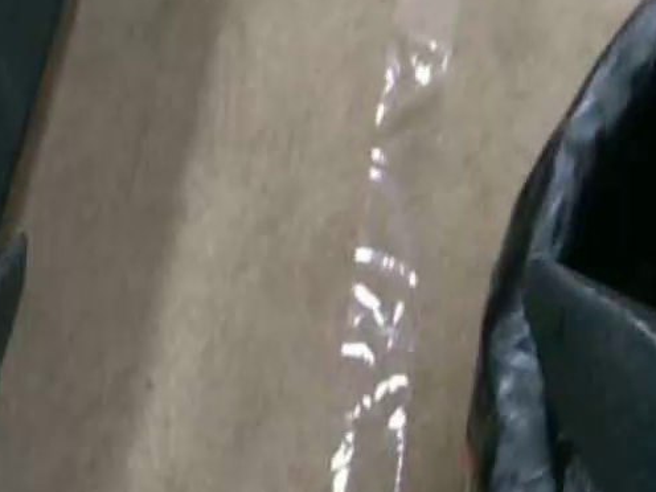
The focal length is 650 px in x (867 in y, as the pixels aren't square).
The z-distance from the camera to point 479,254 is 47.1 cm.
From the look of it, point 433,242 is 47.5 cm from the camera.
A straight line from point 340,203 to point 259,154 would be 7.0 cm long.
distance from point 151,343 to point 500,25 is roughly 32.0 cm
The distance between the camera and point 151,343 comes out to 46.3 cm.
